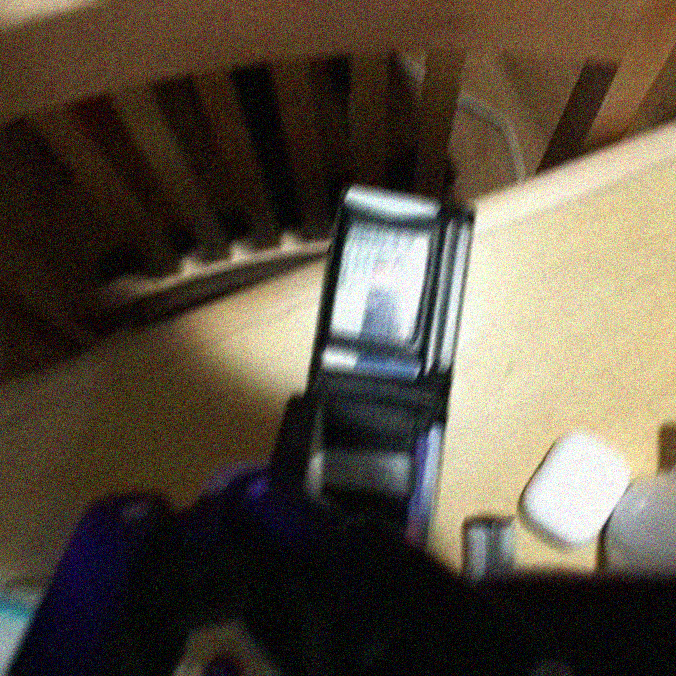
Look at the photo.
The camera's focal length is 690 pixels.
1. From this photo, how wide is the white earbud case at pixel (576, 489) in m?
About 0.047 metres across.
